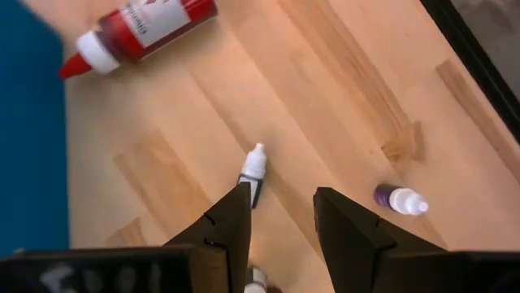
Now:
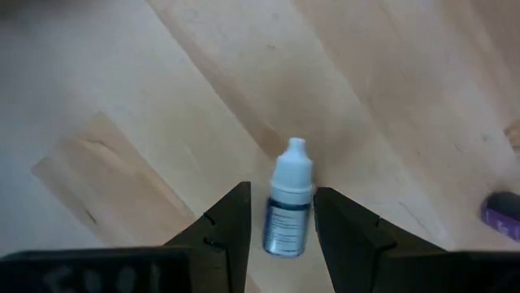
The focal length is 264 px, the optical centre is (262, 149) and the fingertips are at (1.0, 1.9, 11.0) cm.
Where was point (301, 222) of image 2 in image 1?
[256, 188]
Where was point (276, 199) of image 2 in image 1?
[244, 173]
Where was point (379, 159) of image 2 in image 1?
[311, 159]
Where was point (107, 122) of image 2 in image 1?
[160, 134]
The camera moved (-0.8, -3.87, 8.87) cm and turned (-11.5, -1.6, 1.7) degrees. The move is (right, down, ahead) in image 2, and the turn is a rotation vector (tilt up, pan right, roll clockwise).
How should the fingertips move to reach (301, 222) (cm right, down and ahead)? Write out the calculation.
Match in image 1: (256, 188)
Lens distortion: small
With the camera's turn undone = (256, 188) rotated by (11.5, 1.6, -1.7) degrees = (264, 135)
Parallax in y = 135 - 222 = -87 px
Pixels from centre = 135 - 149 = -14 px
Depth = (focal length × move down - pixels from centre × move ahead) / parallax = (264 × (-3.87) - (-14) × 8.87) / (-87) = (-1021.68 - (-124.18)) / (-87) = -897.5 / (-87) = 10.3 cm
Right of the camera = (x - centre x) × depth / focal length = (301 - 262) × 10.3 / 264 = 1.5 cm
Down from the camera = (y - centre y) × depth / focal length = (222 - 149) × 10.3 / 264 = 2.8 cm
From the fingertips = (right, down, depth) - fingertips = (1.5, 2.8, 10.3) - (1.0, 1.9, 11.0) = (0.5, 0.9, -0.7) cm
Would the fingertips close on that exact spot? yes
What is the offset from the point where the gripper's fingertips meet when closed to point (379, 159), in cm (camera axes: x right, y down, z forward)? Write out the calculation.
Match in image 1: (311, 159)
Lens distortion: small
With the camera's turn undone = (311, 159) rotated by (11.5, 1.6, -1.7) degrees = (319, 104)
Parallax in x = 319 - 379 = -60 px
Pixels from centre = 319 - 262 = 57 px
Depth = (focal length × move right - pixels from centre × move ahead) / parallax = (264 × (-0.8) - 57 × 8.87) / (-60) = (-211.2 - 505.59) / (-60) = -716.79 / (-60) = 11.9 cm
Right of the camera = (x - centre x) × depth / focal length = (379 - 262) × 11.9 / 264 = 5.3 cm
Down from the camera = (y - centre y) × depth / focal length = (159 - 149) × 11.9 / 264 = 0.5 cm
From the fingertips = (right, down, depth) - fingertips = (5.3, 0.5, 11.9) - (1.0, 1.9, 11.0) = (4.3, -1.4, 0.9) cm
Would the fingertips close on that exact spot? maybe
